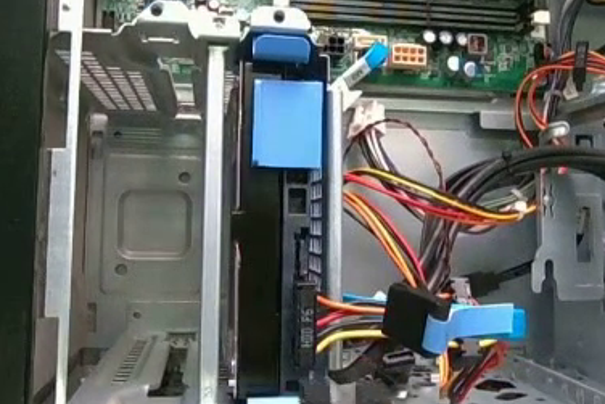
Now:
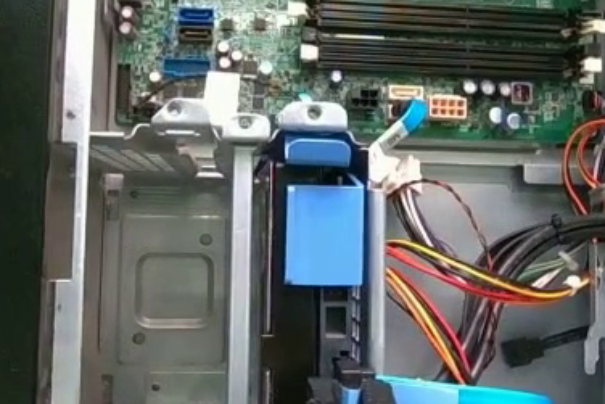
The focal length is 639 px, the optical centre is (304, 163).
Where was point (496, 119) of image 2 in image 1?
[454, 68]
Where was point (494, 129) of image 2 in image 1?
[453, 77]
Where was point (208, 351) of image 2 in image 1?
[185, 282]
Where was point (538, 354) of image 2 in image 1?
[494, 287]
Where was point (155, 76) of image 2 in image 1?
hidden
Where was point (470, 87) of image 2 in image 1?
[430, 37]
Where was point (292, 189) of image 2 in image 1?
[259, 81]
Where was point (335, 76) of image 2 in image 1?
hidden
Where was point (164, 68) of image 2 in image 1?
hidden
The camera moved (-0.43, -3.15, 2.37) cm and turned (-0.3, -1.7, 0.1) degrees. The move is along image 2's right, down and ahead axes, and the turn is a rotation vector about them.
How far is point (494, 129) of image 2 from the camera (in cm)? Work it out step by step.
Match in image 1: (453, 77)
Lens distortion: small
Without the rotation = (453, 77) rotated by (0.3, 1.7, -0.1) degrees = (473, 73)
Parallax in y = 73 − 129 = -56 px
Pixels from centre = 73 − 163 = -90 px
Depth = (focal length × move down − pixels from centre × move ahead) ÷ parallax = (639 × (-3.15) − (-90) × 2.37) ÷ (-56) = (-2012.85 − (-213.3)) ÷ (-56) = -1799.55 ÷ (-56) = 32.1 cm
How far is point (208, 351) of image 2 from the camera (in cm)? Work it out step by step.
Match in image 1: (185, 282)
Lens distortion: small
Without the rotation = (185, 282) rotated by (0.3, 1.7, -0.1) degrees = (205, 278)
Parallax in y = 278 − 351 = -73 px
Pixels from centre = 278 − 163 = 115 px
Depth = (focal length × move down − pixels from centre × move ahead) ÷ parallax = (639 × (-3.15) − 115 × 2.37) ÷ (-73) = (-2012.85 − 272.55) ÷ (-73) = -2285.4 ÷ (-73) = 31.3 cm
